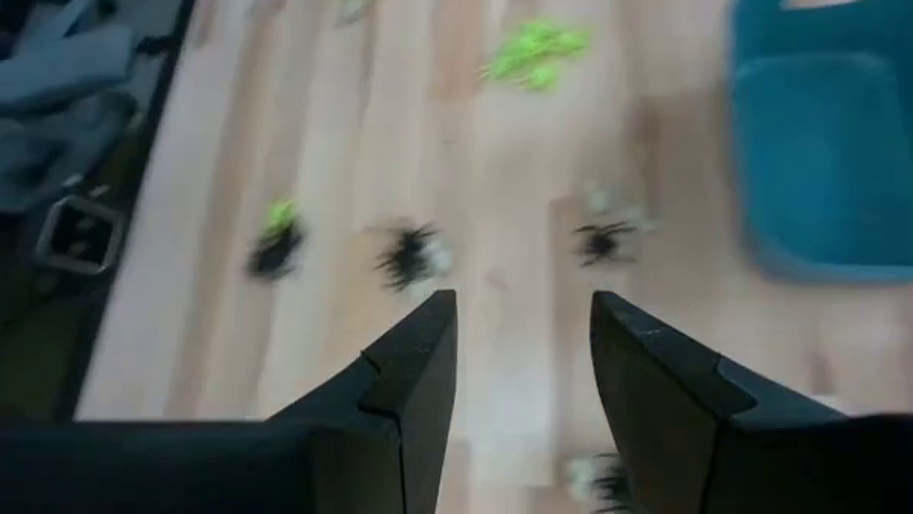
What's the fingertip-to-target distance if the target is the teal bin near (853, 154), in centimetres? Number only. 24.2
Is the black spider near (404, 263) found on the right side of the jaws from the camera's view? no
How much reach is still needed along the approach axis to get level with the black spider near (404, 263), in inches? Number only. 7.1
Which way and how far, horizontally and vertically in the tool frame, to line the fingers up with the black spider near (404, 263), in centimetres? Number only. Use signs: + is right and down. [-6.1, 6.7]
